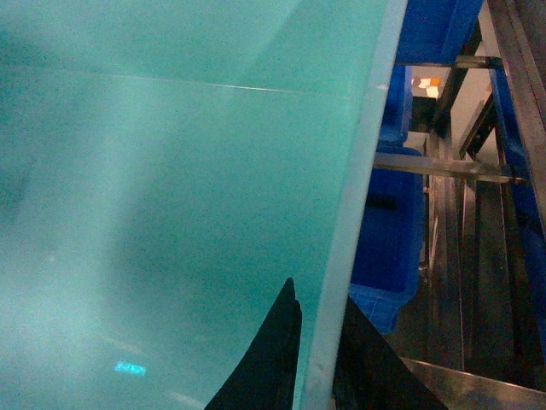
Q1. So which is further, the point at [461, 46] or the point at [168, 60]?
A1. the point at [461, 46]

Q2. If I'm looking through this camera, how far away is the point at [268, 109]?
A2. around 16.7 centimeters

Q3. For this image, determine the depth of the point at [504, 36].
A3. around 50.0 centimeters

Q4. If you stretched a string from the point at [168, 60] straight to the point at [461, 46], how long would it be?
A4. around 42.1 centimeters

Q5. How far from the camera would you say the point at [243, 112] is?
A5. around 16.9 centimeters

Q6. Find the distance between the point at [39, 366] and the camera.
A6. around 16.1 centimeters

